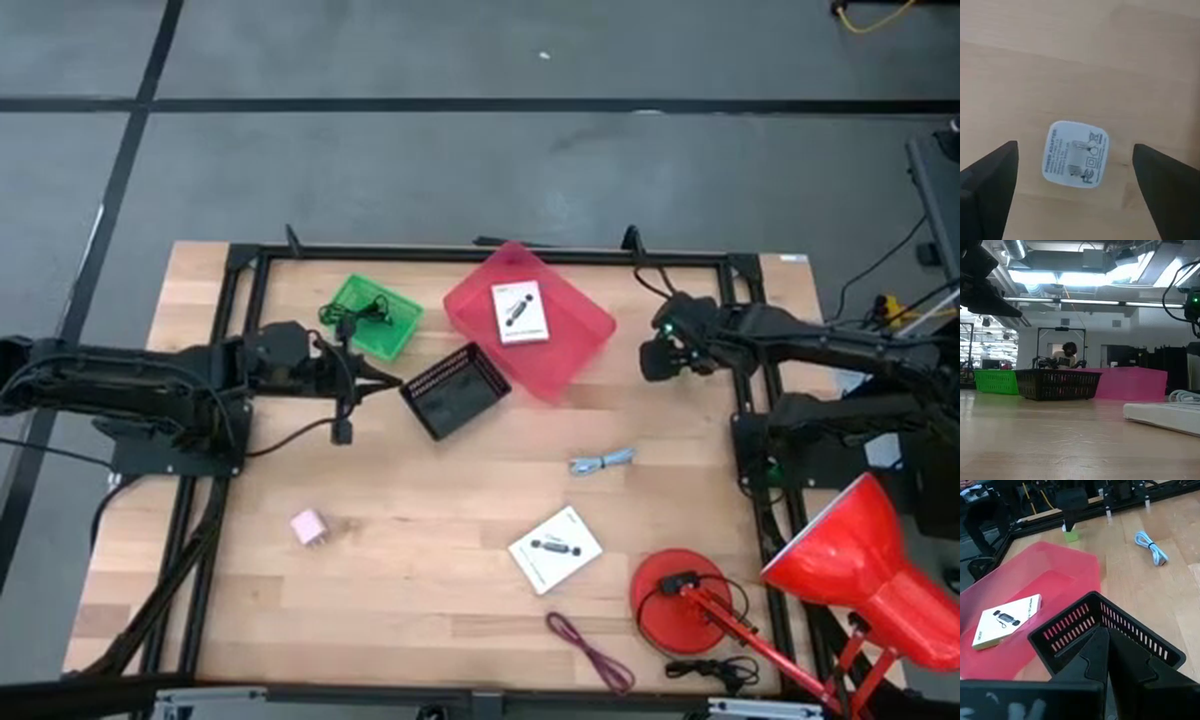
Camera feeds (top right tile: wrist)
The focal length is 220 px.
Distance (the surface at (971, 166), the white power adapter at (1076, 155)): 72 millimetres
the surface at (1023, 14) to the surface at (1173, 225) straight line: 149 millimetres
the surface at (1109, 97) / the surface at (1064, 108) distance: 33 millimetres
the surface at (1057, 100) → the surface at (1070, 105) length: 10 millimetres
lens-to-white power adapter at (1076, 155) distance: 134 millimetres
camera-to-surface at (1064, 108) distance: 149 millimetres
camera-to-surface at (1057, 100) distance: 148 millimetres
